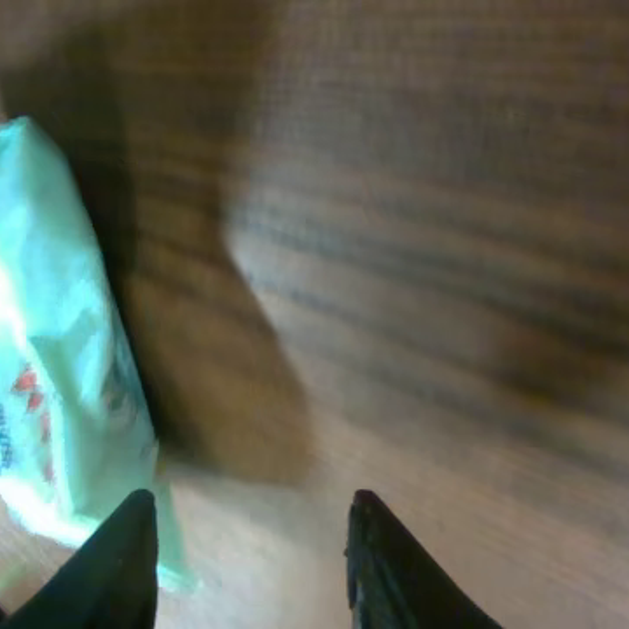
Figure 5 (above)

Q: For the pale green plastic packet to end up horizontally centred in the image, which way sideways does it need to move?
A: right
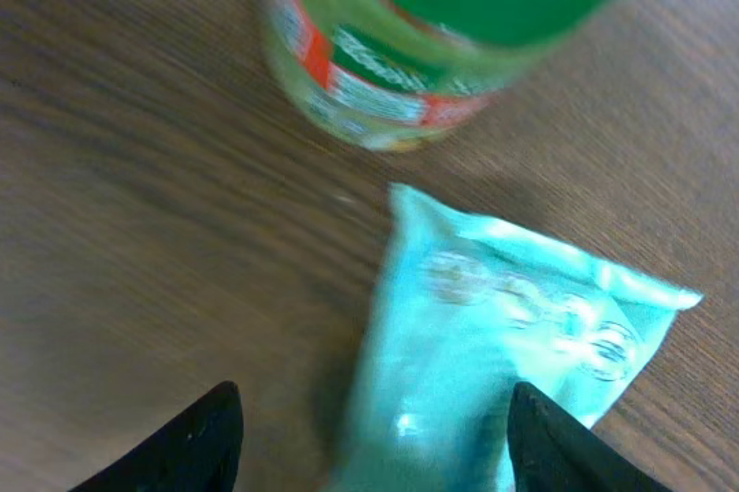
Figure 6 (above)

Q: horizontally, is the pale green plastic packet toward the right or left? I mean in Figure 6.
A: right
